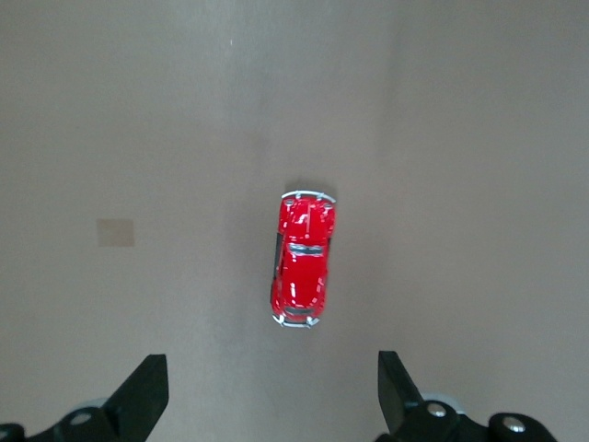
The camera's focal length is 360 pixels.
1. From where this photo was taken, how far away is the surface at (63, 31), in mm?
259 mm.
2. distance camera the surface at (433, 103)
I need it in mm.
Somewhere near 287 mm.
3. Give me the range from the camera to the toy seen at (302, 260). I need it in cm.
It's about 27.6 cm away.
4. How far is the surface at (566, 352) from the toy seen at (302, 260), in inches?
Around 11.0 in, point to point.
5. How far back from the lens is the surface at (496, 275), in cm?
It's about 32.0 cm away.
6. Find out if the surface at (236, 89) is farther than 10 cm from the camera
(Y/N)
Y
